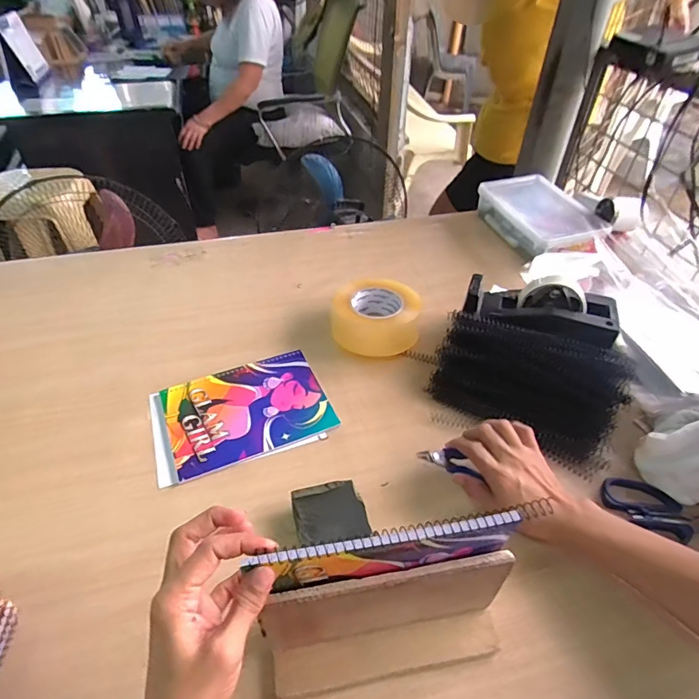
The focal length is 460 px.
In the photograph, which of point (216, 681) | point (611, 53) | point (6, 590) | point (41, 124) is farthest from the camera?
point (41, 124)

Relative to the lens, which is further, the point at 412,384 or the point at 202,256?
the point at 202,256

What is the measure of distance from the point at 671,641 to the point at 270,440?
443 millimetres

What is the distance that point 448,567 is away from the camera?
344mm

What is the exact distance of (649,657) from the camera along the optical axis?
0.415 m

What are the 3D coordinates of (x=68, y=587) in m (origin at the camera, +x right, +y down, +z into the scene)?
(-0.273, 0.232, 0.444)

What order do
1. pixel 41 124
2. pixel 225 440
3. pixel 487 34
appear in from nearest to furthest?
1. pixel 225 440
2. pixel 487 34
3. pixel 41 124

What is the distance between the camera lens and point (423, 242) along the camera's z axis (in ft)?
3.010

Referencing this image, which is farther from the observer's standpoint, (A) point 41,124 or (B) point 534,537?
(A) point 41,124

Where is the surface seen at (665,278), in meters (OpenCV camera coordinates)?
(0.511, -0.114, 0.739)

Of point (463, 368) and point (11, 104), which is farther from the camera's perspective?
point (11, 104)

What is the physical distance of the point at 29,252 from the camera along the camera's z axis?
6.912 feet

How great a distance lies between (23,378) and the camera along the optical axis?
0.641 meters

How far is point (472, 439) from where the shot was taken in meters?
0.503

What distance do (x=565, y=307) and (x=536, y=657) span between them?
1.396 ft

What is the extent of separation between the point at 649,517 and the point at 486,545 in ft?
0.861

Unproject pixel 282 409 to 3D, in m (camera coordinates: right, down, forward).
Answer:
(-0.087, 0.078, 0.592)

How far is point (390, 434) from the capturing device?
56.6 centimetres

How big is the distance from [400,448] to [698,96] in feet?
2.344

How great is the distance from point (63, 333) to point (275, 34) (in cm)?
216.9

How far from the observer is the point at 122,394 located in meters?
0.625

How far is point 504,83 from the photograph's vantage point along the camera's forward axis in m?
1.406

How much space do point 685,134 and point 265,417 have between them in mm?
805
